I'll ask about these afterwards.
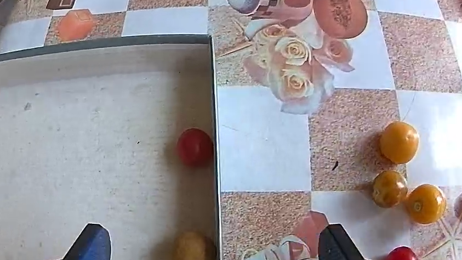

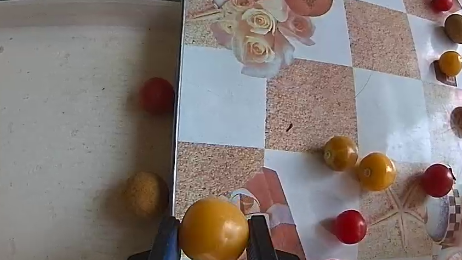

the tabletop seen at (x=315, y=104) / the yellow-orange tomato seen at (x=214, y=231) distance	13.7 cm
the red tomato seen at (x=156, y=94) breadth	2.1 cm
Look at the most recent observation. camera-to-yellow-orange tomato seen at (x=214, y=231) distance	11.0 cm
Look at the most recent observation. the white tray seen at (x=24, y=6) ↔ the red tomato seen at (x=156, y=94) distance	11.6 cm
